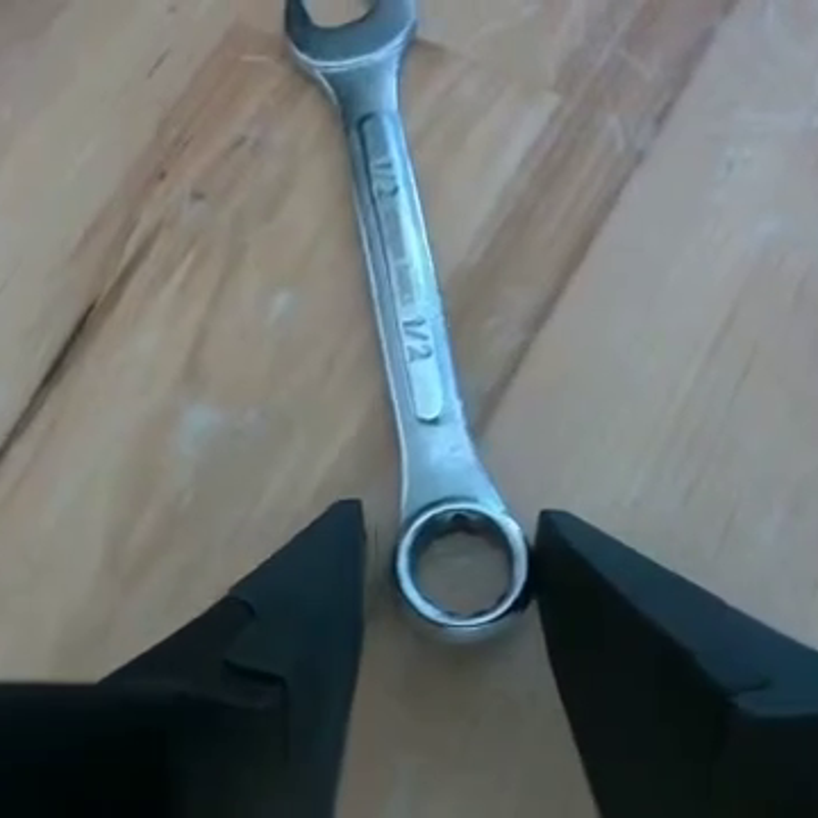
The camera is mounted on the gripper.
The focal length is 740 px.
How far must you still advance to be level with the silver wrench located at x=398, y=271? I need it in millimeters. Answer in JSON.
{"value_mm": 30}
